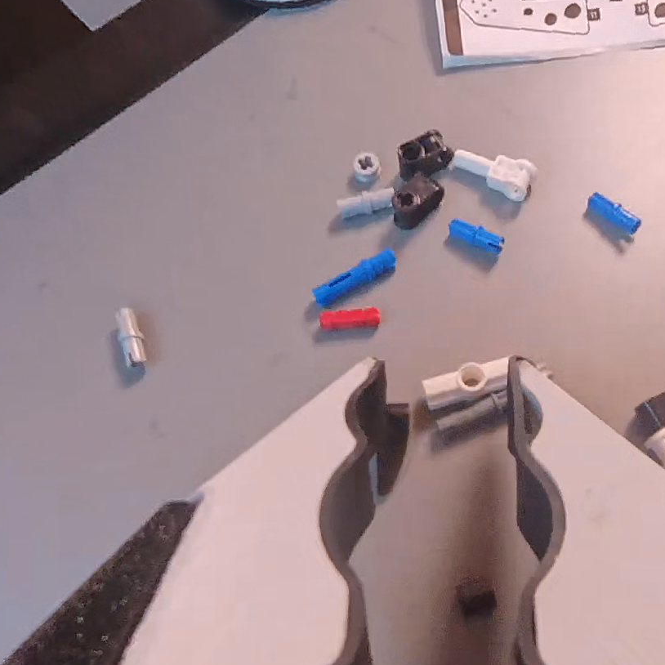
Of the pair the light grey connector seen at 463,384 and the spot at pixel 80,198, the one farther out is the spot at pixel 80,198.
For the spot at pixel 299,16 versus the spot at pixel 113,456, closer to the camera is the spot at pixel 113,456.
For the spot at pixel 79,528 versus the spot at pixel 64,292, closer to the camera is the spot at pixel 79,528.
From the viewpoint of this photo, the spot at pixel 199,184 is 8.3 inches away.
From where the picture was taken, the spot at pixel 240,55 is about 9.0 inches away.
